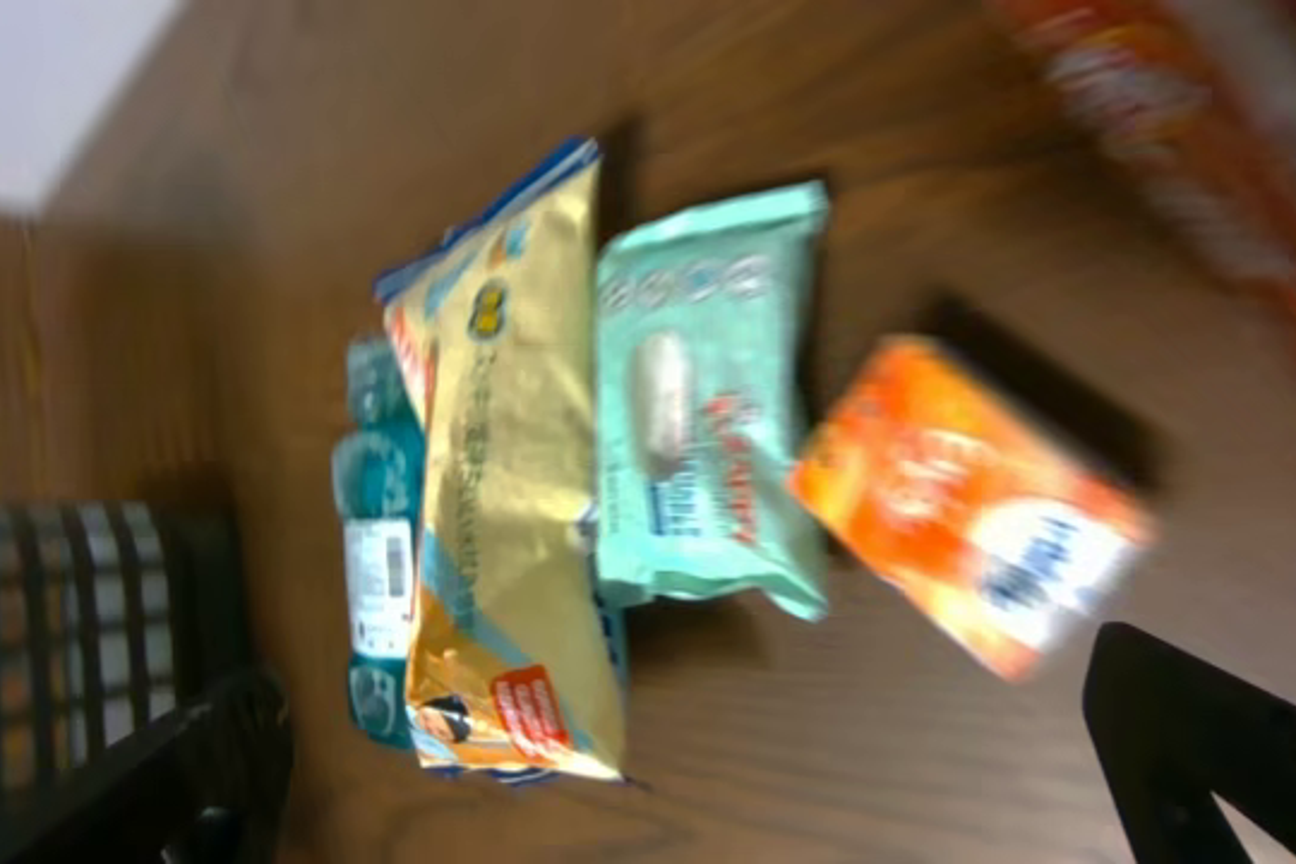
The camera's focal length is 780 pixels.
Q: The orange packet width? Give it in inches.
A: Approximately 2.0 in.
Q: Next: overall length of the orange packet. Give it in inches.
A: Approximately 2.9 in.
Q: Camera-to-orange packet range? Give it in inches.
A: Approximately 7.1 in.
